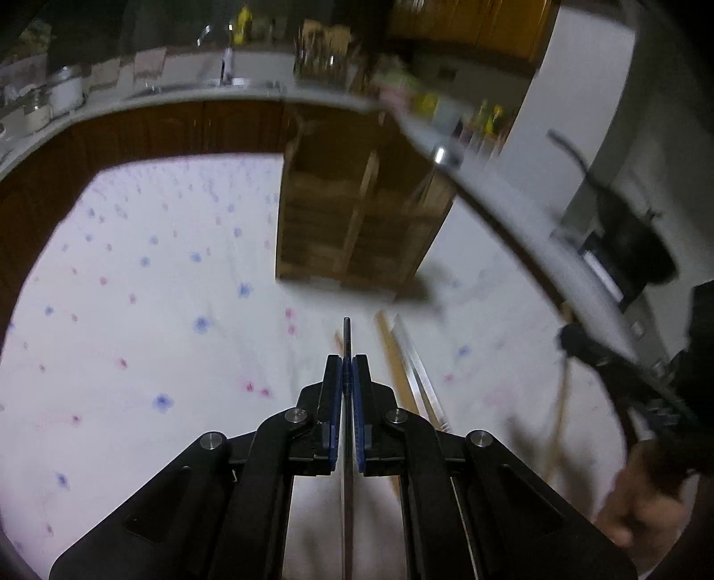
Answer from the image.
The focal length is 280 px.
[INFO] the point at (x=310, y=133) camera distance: 22.6 cm
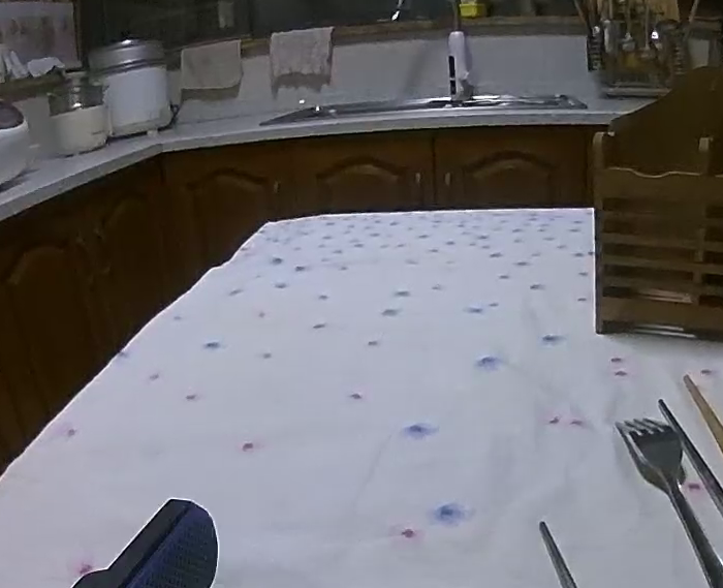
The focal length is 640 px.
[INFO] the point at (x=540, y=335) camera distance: 41.9 cm
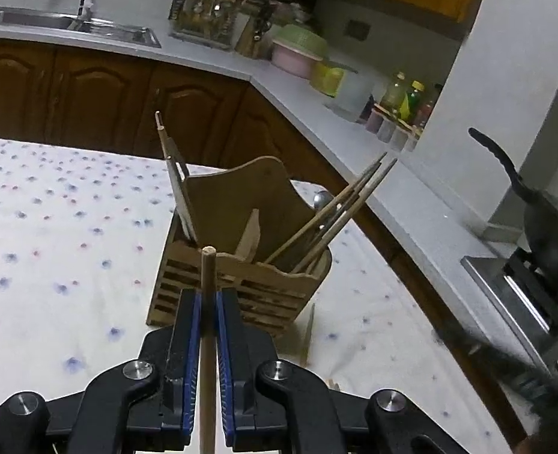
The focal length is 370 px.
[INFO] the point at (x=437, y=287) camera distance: 59.1 cm
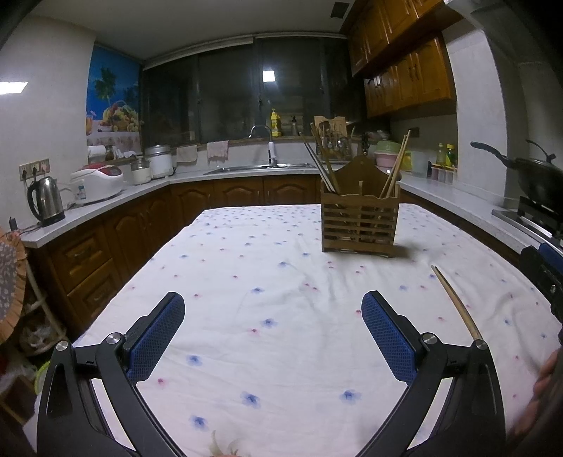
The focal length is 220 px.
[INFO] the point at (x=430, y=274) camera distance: 29.3 cm
